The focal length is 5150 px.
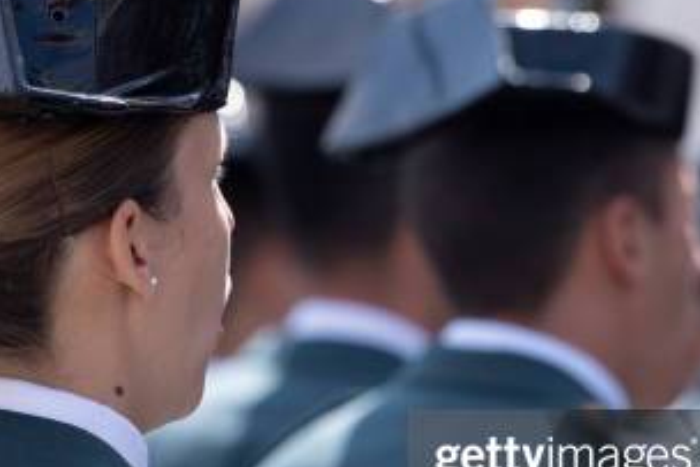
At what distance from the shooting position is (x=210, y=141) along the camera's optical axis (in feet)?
14.9

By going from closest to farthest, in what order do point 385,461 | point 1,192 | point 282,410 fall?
point 1,192 → point 385,461 → point 282,410

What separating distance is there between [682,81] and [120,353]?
313 cm

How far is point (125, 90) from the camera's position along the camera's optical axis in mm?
4294

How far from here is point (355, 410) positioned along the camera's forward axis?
279 inches

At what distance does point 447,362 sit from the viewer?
22.5 ft

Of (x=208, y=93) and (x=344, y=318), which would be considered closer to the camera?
(x=208, y=93)

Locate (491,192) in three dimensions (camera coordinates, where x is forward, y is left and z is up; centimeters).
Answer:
(715, -20, 6)

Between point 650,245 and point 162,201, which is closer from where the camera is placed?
point 162,201

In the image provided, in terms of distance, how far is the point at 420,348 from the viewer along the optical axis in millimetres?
8844

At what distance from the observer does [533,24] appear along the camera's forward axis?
7350 mm

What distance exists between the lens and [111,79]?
168 inches

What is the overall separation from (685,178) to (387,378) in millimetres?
1413

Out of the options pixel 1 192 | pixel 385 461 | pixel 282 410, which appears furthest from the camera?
pixel 282 410

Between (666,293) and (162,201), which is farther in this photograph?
(666,293)

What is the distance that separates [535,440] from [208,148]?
110 cm

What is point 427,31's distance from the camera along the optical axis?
7297mm

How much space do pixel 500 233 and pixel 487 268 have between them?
0.17 ft

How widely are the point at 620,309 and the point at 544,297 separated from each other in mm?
118

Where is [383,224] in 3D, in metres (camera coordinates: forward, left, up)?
(9.03, -0.06, 0.02)

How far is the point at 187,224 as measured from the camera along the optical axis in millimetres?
4476

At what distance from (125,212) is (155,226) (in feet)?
0.25

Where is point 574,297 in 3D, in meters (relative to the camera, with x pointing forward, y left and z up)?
(7.04, -0.31, -0.09)
